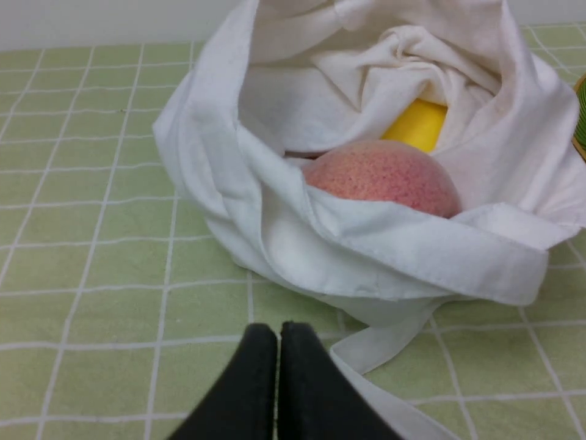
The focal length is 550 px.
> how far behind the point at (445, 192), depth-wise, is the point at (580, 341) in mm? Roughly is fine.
43 mm
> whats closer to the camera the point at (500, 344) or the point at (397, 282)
the point at (397, 282)
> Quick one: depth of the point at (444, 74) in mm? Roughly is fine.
303 mm
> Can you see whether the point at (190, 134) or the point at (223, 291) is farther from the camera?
the point at (223, 291)
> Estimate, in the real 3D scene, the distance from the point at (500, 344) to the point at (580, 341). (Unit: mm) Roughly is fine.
42 mm
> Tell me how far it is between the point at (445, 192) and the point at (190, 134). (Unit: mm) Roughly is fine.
117 mm
